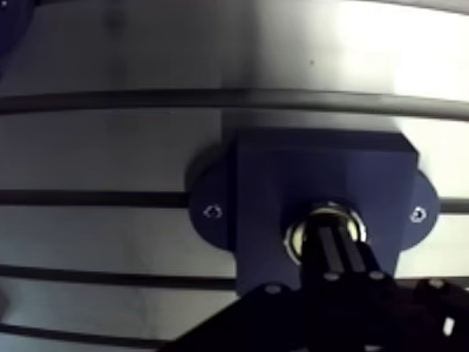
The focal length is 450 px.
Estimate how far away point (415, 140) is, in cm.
19.7
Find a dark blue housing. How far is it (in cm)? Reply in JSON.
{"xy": [263, 176], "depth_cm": 17.9}
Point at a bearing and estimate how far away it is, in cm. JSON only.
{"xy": [355, 221], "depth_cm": 18.1}
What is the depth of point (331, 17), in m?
0.172
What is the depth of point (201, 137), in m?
0.198
